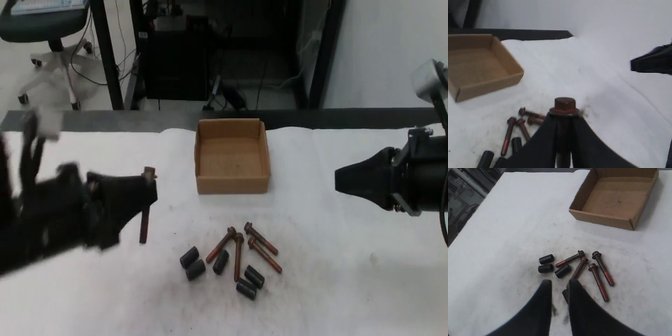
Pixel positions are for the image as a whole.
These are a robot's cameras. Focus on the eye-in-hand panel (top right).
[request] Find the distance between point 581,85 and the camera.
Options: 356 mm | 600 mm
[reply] 600 mm
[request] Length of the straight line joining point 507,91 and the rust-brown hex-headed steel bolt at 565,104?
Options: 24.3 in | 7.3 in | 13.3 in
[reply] 13.3 in
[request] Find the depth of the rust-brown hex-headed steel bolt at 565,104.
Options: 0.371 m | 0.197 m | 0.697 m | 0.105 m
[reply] 0.105 m
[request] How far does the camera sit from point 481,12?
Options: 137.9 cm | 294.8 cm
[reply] 137.9 cm
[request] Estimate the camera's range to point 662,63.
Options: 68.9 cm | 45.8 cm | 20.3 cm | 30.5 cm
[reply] 30.5 cm
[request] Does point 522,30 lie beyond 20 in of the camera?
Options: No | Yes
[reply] Yes
